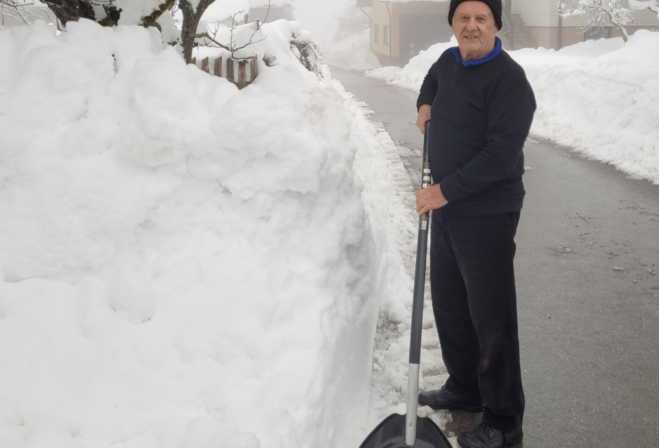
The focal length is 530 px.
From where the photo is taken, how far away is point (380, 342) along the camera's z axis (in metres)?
3.74

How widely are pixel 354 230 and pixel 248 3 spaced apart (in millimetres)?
21467

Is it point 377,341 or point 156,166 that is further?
point 377,341

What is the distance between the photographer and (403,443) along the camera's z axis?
2.51 m

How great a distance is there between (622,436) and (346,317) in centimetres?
161

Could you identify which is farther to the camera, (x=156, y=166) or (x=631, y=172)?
(x=631, y=172)

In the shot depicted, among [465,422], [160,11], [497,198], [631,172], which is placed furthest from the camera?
[631,172]

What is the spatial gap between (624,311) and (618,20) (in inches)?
652

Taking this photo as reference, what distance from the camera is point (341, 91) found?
53.6 ft

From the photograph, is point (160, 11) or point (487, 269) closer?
point (487, 269)

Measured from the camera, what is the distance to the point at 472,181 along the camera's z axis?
2.45 metres

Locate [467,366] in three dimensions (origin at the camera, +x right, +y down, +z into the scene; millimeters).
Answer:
(794, 821, 3063)

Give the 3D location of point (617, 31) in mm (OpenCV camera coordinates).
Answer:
(11407, -7640, 20766)

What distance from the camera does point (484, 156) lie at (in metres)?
2.41

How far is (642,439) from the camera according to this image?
280 cm

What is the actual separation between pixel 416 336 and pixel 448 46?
2134 cm

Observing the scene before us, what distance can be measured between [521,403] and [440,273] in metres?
0.80

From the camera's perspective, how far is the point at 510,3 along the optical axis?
24978mm

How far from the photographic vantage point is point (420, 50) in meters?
29.3

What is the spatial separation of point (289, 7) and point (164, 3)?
37567mm

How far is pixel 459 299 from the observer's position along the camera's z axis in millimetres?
2982

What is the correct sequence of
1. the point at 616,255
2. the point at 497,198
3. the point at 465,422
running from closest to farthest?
1. the point at 497,198
2. the point at 465,422
3. the point at 616,255

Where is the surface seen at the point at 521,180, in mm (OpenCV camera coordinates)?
(971, -222, 2675)
